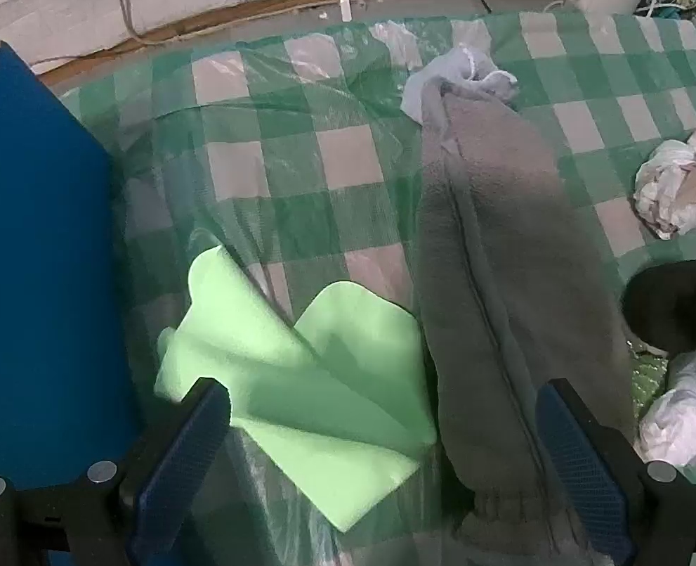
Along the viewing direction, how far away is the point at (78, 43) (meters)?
0.64 meters
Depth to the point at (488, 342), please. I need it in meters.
0.14 meters
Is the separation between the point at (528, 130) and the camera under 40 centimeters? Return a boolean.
true
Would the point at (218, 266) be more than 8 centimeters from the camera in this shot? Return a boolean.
true
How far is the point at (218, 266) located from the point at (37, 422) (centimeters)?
10 centimeters
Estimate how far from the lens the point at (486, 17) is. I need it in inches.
9 inches
